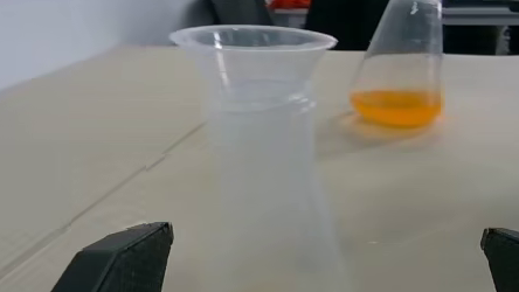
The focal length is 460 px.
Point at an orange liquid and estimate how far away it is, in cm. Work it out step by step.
Pixel: (391, 108)
Opposite edges: (354, 108), (441, 108)
Span in the image = 441 - 354 = 87 px
True span: about 8.4 cm
Depth = focal length * true span / span in the image = 460 * 8.4 / 87 = 44.4 cm
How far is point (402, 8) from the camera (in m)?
0.39
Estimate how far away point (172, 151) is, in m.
0.46
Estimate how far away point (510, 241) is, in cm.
9.1
